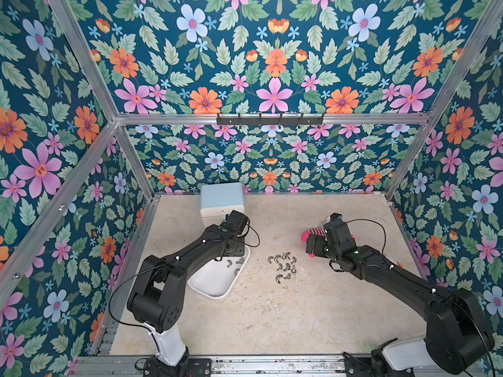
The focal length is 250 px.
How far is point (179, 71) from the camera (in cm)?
83.4
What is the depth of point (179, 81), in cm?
86.0
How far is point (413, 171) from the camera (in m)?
1.085
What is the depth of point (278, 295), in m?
0.907
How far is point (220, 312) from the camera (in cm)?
87.5
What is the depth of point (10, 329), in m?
0.580
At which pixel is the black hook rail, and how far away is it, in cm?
(302, 120), 93.4 cm
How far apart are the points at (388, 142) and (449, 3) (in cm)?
45.2
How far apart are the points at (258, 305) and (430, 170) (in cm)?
84.3
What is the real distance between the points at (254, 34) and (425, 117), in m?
0.689
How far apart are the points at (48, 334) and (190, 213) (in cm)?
63.7
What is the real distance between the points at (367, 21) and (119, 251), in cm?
117.6
